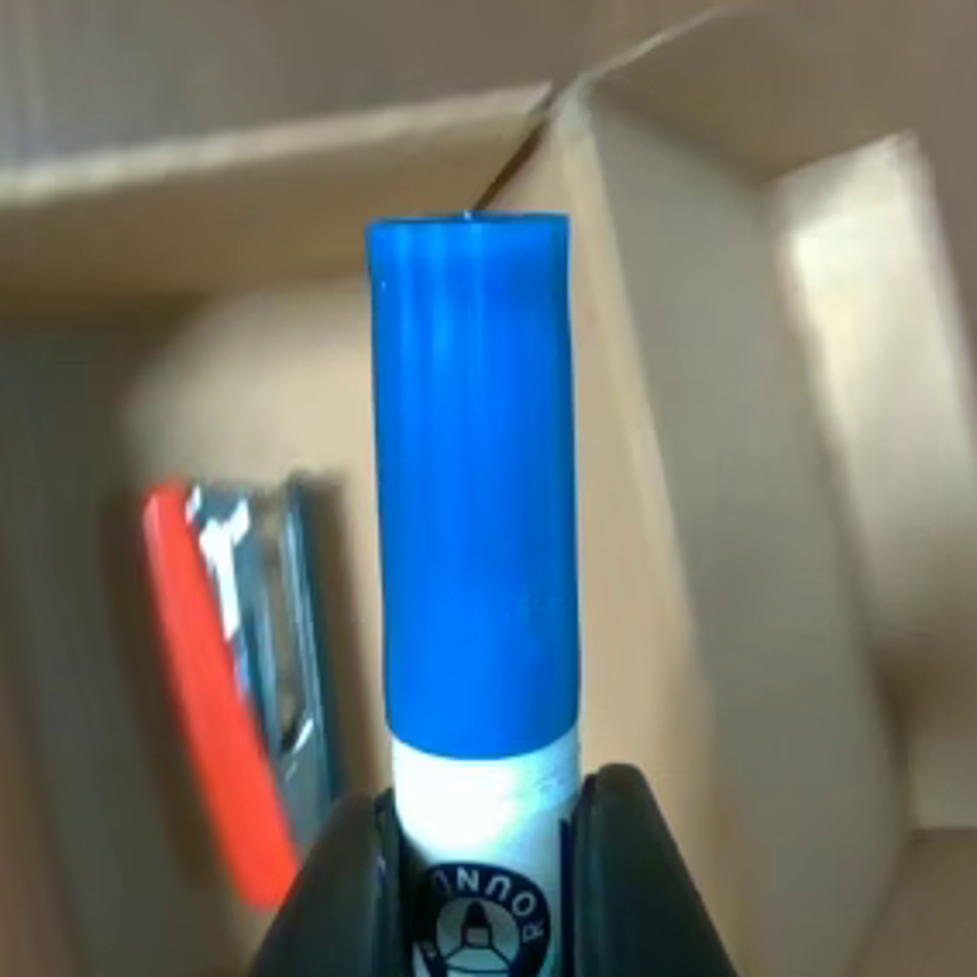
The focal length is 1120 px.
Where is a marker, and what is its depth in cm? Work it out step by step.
Position in the image: (469, 270)
Endpoints: (386, 655), (576, 649)
Size in the image = sqrt((576 - 386)^2 + (655 - 649)^2) = 190 px
Real size: about 1.4 cm
Depth = focal length * real size / size in the image = 1120 * 1.4 / 190 = 8.3 cm
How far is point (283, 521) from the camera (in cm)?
28.1
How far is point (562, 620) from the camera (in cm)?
8.1
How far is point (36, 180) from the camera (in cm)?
19.1
